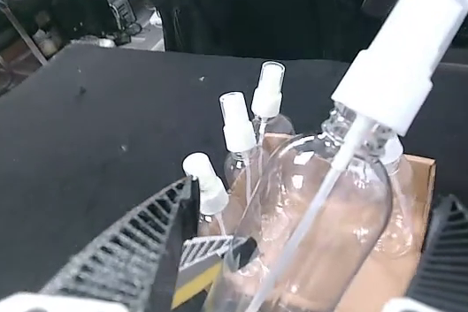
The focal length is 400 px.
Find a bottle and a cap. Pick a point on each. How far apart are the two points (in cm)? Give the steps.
Bottle: at (219, 209), depth ≈ 25.9 cm
Cap: at (266, 99), depth ≈ 31.8 cm
Gap in the image plane ≈ 8.2 cm
Depth gap = 31.8 − 25.9 = 5.9 cm
Straight-line distance = √(gap in the image plane² + depth gap²) = √(8.2² + 5.9²) = 10.1 cm
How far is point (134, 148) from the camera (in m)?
0.49
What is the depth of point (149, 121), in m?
0.52
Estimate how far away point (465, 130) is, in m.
0.38
